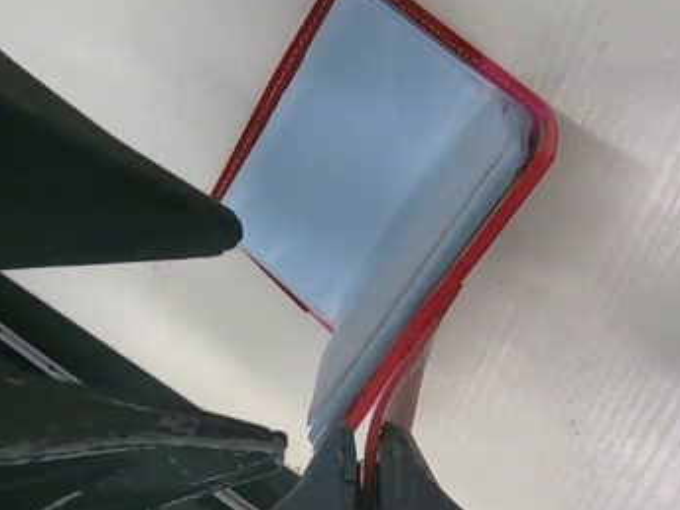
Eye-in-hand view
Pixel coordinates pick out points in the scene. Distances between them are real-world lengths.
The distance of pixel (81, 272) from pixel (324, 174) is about 137 millimeters.
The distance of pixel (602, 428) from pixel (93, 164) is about 157 millimeters.
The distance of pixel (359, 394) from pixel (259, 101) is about 133 millimeters.
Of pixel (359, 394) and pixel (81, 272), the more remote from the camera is pixel (81, 272).
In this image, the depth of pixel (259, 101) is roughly 279 millimeters.
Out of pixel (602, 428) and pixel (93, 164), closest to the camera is pixel (93, 164).
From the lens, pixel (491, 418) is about 240 millimeters away.
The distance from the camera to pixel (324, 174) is 258 millimeters.
